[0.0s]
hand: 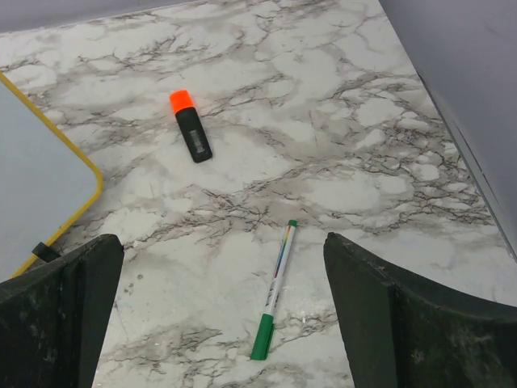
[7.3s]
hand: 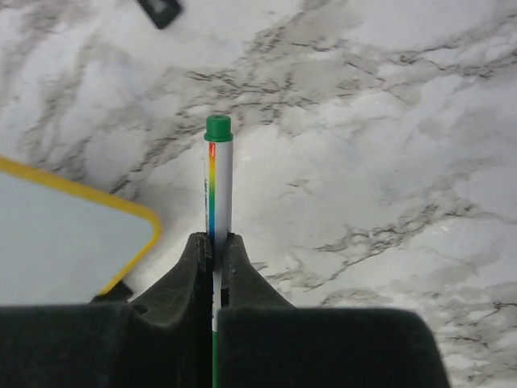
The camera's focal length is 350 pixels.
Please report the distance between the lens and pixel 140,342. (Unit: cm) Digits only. 3.8
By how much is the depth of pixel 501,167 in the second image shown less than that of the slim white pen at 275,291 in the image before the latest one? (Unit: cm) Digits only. 12.1
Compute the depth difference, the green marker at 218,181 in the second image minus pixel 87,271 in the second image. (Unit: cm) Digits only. -12.1
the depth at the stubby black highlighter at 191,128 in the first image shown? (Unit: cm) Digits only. 42.1
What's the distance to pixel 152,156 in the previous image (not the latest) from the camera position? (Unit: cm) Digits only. 42.2
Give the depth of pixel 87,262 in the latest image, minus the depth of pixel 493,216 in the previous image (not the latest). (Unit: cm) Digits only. -13.7
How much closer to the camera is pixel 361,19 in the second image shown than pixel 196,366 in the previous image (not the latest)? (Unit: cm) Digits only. 9.1
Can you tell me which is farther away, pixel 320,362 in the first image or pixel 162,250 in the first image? pixel 162,250 in the first image
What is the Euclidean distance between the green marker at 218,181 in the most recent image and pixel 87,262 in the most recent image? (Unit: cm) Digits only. 16.7
